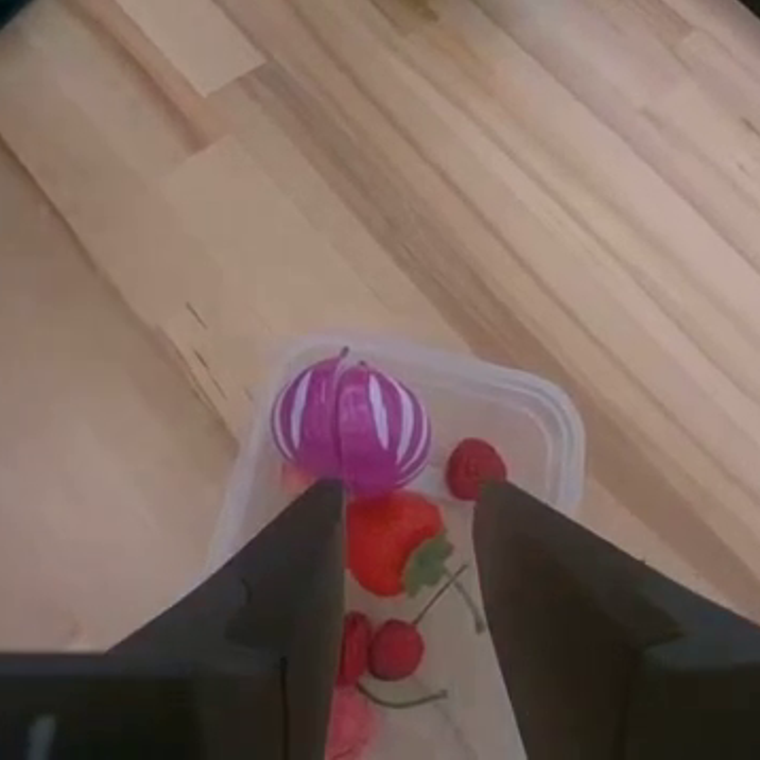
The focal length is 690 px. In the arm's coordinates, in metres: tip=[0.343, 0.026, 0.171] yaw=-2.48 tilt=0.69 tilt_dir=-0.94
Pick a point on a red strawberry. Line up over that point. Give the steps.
Red strawberry: pixel (391, 536)
Spot straight below the gripper: (372, 570)
Offset right in the picture ~ 0.007 m
Offset up in the picture ~ 0.012 m
Picture right, in the arm's axes = (cos(yaw), sin(yaw)) = (cos(-2.48), sin(-2.48)) = (-0.789, -0.614)
Picture up, in the arm's axes = (-sin(yaw), cos(yaw)) = (0.614, -0.789)
Move = offset right * picture right + offset up * picture up = 0.007 * (-0.789, -0.614) + 0.012 * (0.614, -0.789) = (0.002, -0.014) m
New position = tip + move = (0.343, 0.026) + (0.002, -0.014) = (0.345, 0.012) m
Distance to move = sqrt(0.002**2 + (-0.014)**2) = 0.014 m
Lined up already (within 0.02 m)? 0.014 < 0.02, so yes
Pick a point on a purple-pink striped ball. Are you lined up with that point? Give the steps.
Purple-pink striped ball: pixel (349, 421)
Spot straight below the gripper: (372, 570)
Offset right in the picture ~ -0.010 m
Offset up in the picture ~ 0.043 m
Picture right, in the arm's axes = (cos(yaw), sin(yaw)) = (cos(-2.48), sin(-2.48)) = (-0.789, -0.614)
Picture up, in the arm's axes = (-sin(yaw), cos(yaw)) = (0.614, -0.789)
Move = offset right * picture right + offset up * picture up = -0.010 * (-0.789, -0.614) + 0.043 * (0.614, -0.789) = (0.034, -0.028) m
New position = tip + move = (0.343, 0.026) + (0.034, -0.028) = (0.377, -0.002) m
Distance to move = sqrt(0.034**2 + (-0.028)**2) = 0.044 m
Lined up (within 0.02 m)? 0.044 >= 0.02, so no
